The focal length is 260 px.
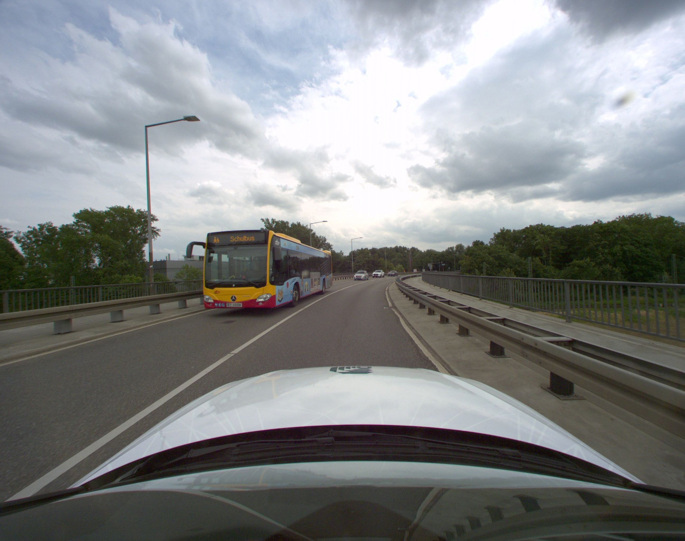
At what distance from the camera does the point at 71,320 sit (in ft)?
20.3

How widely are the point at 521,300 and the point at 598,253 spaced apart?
9673cm

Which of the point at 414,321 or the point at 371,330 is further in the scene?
the point at 414,321

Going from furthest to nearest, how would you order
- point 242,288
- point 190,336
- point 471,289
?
point 471,289
point 242,288
point 190,336

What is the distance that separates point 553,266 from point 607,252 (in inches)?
489

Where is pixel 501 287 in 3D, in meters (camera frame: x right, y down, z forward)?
(5.45, 0.64, 9.04)

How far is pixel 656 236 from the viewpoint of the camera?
2864 inches

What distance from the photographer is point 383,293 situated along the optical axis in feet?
56.9

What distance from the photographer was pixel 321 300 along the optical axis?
13.1 m

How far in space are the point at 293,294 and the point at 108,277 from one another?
322 feet

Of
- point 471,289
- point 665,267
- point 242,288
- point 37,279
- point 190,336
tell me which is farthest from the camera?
point 37,279

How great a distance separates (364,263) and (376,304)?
67.3 metres

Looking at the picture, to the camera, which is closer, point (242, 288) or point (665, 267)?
point (242, 288)

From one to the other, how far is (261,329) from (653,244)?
108 m

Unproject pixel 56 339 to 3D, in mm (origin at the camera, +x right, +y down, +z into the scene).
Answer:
(-6179, 1471, 5451)

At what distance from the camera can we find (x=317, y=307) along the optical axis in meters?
10.7

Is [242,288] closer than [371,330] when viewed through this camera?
No

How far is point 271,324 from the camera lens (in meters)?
7.28

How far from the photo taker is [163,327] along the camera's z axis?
696 centimetres

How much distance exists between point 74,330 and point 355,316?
7220 millimetres

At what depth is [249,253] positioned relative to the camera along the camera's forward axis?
31.1 ft

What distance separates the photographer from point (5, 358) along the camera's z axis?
443 centimetres

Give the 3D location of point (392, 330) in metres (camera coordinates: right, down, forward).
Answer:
(1.15, 1.55, 6.53)
